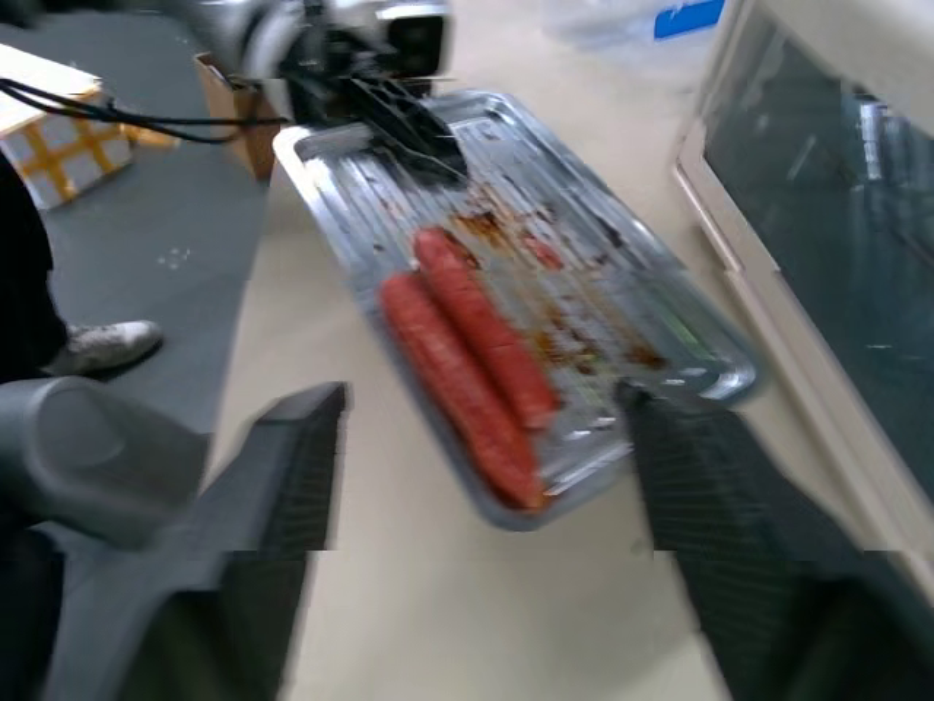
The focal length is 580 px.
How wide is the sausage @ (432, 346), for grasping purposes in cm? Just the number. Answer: 1.9
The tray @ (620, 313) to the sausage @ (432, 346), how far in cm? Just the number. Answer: 8.9
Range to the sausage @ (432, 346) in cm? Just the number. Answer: 21.3
